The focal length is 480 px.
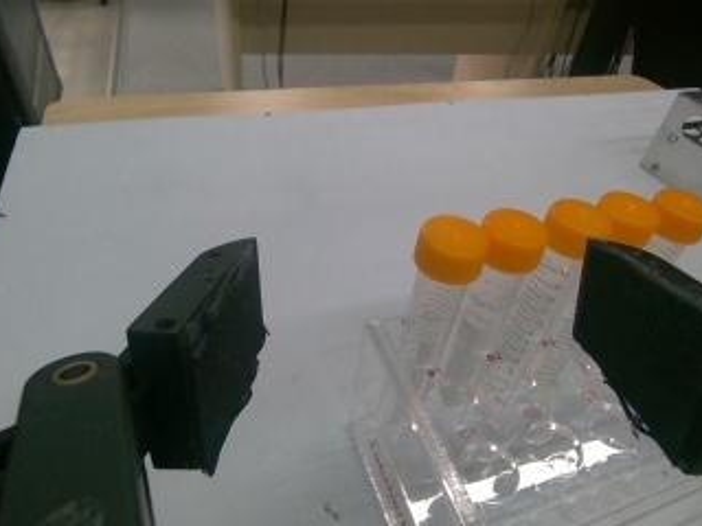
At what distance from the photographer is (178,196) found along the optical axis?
13.35 inches

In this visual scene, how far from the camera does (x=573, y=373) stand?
16.7 cm

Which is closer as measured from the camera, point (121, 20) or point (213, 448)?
point (213, 448)

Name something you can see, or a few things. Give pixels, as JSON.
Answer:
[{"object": "clear plastic rack", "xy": [433, 470]}]

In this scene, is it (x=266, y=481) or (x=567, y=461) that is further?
(x=266, y=481)

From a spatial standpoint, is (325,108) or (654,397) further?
(325,108)

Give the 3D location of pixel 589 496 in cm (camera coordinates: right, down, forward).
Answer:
(7.0, 6.9, 13.7)

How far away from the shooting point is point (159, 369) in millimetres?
68

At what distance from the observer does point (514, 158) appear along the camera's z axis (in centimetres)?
42.9

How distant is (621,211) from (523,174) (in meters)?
0.267

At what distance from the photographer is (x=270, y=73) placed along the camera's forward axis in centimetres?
158.1

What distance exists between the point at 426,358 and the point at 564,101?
50.0 cm

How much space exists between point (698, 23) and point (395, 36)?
0.861 m

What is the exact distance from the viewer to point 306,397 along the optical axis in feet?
0.748

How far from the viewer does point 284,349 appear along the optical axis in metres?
0.248

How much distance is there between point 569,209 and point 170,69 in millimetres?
2419

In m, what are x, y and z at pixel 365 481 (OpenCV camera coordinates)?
(0.006, 0.093, 0.201)

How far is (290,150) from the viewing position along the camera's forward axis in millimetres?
402
